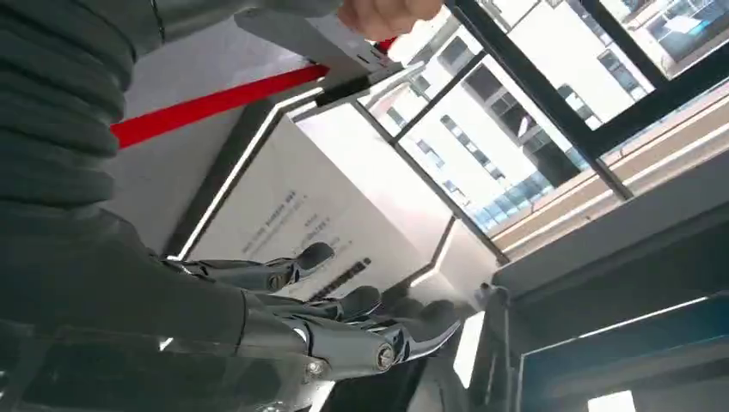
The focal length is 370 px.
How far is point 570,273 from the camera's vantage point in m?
2.948

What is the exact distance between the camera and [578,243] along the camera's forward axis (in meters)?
2.869

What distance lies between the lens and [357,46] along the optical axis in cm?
117.8

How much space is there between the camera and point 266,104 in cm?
308.1

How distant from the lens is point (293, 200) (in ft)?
11.136

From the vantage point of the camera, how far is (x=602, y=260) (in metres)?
2.785

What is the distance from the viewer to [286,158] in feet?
10.622

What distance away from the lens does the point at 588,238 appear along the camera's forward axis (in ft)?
9.233

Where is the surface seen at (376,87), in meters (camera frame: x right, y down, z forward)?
(0.034, -0.350, 1.067)

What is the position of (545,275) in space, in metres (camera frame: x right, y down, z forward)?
(1.501, 0.561, 3.083)

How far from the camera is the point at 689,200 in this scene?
2.377 meters

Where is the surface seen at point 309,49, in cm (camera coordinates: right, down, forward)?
(-17.4, -49.6, 115.1)
